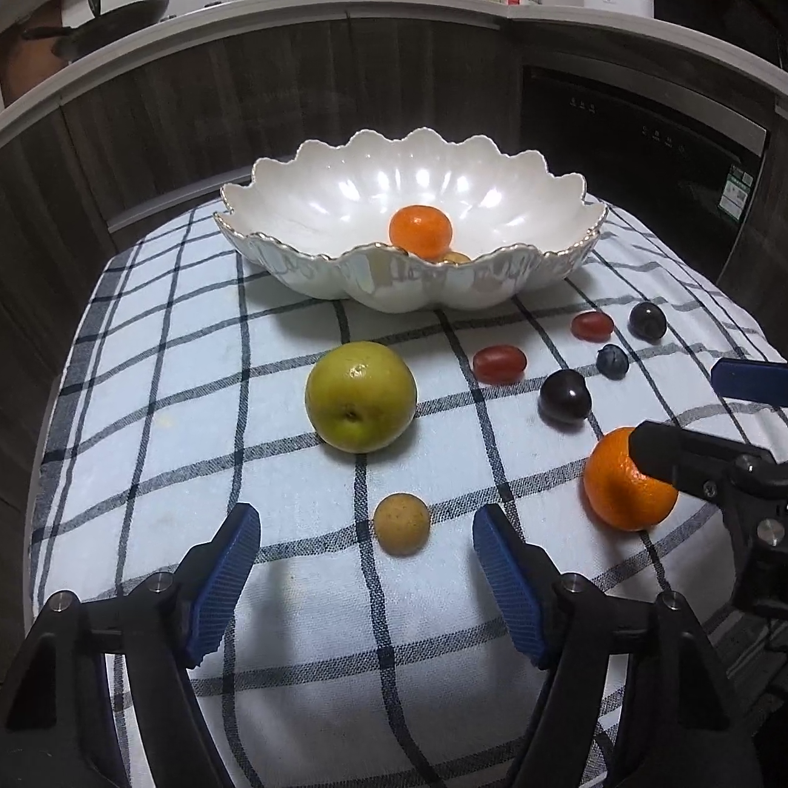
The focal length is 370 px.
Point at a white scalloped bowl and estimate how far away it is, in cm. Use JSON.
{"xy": [311, 217], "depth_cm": 29.5}
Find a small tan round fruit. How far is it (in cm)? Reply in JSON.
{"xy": [402, 518], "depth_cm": 13.2}
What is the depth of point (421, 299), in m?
0.182
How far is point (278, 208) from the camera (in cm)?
27.8
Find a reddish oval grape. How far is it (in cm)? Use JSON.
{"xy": [499, 365], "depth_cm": 18.1}
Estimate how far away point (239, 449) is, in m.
0.175
